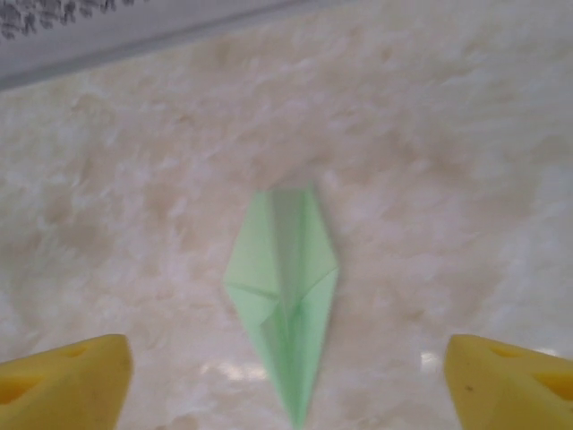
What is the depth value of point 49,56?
0.468 meters.
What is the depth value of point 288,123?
0.356 meters.
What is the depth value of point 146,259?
0.342 meters.
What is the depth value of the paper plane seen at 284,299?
0.303 meters.
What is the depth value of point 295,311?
0.297 meters.
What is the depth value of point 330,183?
0.327 meters.
